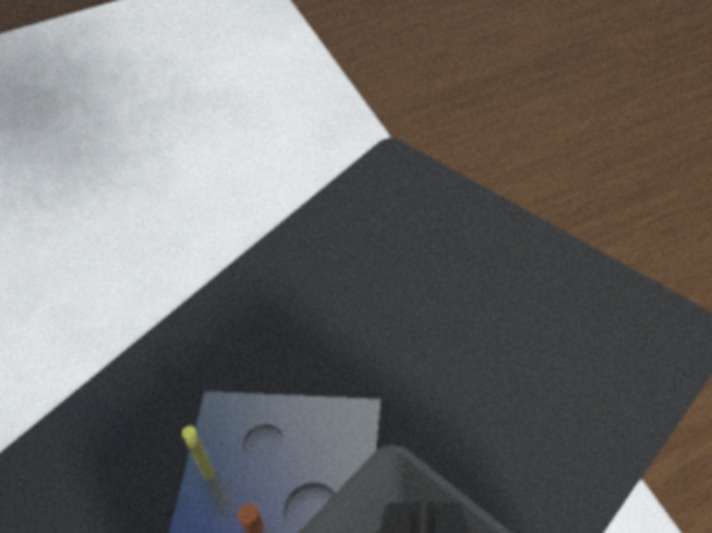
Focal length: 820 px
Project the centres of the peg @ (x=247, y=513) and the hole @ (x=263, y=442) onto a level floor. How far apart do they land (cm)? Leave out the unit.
4.2
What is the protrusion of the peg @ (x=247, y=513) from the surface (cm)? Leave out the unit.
1.6
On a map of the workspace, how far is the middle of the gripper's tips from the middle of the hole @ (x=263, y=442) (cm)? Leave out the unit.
15.9
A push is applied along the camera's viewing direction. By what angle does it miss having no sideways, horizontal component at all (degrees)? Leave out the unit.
39
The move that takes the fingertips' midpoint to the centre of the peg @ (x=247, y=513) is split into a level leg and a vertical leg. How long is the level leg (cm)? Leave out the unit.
12.4
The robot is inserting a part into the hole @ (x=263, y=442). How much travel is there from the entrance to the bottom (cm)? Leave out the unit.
0.5
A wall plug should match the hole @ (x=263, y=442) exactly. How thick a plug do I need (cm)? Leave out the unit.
2.0
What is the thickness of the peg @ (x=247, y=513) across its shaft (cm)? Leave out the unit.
0.9
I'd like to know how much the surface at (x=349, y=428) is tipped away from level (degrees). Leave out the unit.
0
